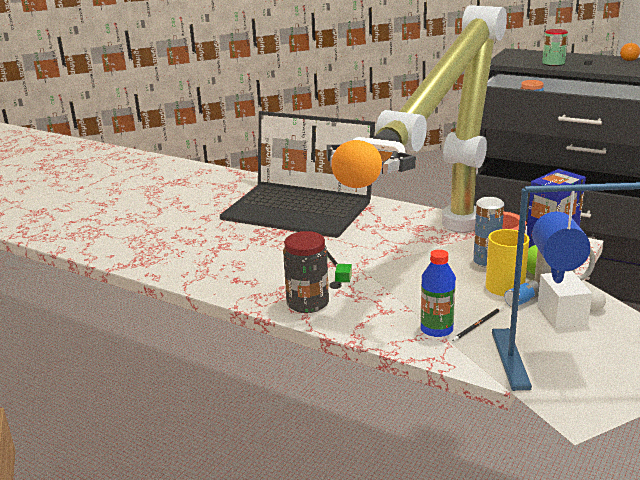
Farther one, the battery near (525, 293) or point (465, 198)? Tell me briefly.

Probably point (465, 198).

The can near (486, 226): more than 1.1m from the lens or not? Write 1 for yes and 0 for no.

1

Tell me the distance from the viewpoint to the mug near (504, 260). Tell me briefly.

Around 1.40m.

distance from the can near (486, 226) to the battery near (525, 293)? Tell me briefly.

Looks like 0.17m.

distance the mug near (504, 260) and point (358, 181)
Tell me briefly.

Roughly 0.37m.

